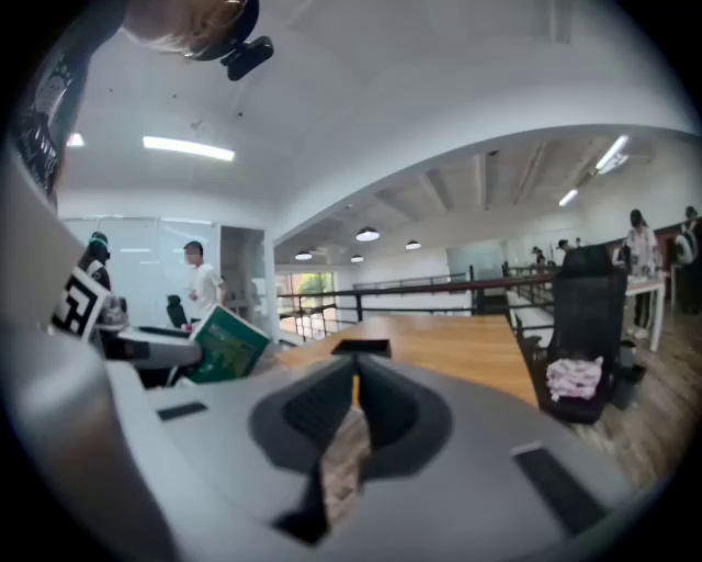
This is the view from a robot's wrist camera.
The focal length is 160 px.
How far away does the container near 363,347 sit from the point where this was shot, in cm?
65.3
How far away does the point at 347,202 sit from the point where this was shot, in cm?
212.2
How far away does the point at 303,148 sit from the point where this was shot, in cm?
272.1
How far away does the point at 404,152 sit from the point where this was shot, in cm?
145.1
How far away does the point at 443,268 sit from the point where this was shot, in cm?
651.0
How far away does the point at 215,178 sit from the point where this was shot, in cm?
246.5
